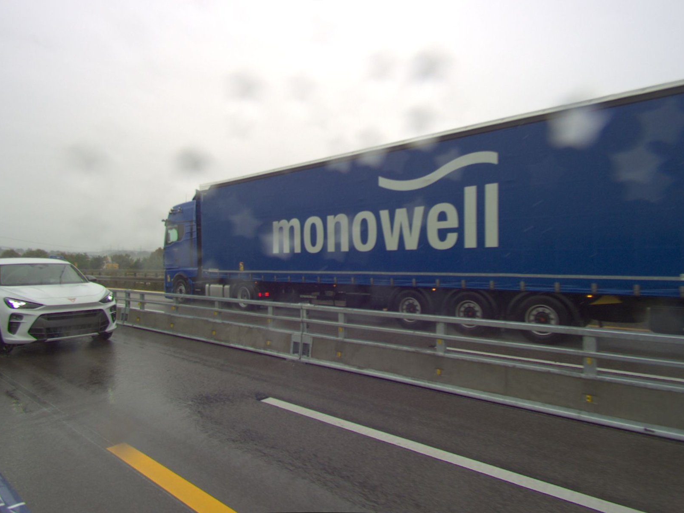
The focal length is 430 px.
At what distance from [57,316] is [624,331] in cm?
873

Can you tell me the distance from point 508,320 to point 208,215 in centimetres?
1157

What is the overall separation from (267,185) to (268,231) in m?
1.33

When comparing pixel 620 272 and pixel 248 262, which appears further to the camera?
pixel 248 262

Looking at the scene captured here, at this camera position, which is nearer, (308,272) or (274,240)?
(308,272)

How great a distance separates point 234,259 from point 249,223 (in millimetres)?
1271

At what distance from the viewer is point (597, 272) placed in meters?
7.04

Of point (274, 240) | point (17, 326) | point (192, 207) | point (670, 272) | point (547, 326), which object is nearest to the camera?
point (547, 326)

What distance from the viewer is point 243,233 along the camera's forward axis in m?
12.7

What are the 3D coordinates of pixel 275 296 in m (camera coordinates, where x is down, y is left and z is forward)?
(1.10, 1.92, 12.05)

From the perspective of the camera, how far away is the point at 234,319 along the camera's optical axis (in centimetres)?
1144

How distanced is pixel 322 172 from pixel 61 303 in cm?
631

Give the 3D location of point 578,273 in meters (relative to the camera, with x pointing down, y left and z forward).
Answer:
(0.27, -3.87, 7.21)

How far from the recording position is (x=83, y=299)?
8.29 meters

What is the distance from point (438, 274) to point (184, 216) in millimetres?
9560

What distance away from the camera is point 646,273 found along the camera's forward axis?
6663mm

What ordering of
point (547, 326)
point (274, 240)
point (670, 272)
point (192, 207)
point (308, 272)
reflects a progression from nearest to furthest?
point (547, 326), point (670, 272), point (308, 272), point (274, 240), point (192, 207)

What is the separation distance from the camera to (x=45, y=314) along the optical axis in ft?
24.9

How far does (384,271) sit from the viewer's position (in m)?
9.55

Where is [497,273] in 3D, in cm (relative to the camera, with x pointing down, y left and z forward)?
(30, -285, 802)

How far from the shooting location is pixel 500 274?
26.2 ft

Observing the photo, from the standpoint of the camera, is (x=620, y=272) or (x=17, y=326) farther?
(x=17, y=326)

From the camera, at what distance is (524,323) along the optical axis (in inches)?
172
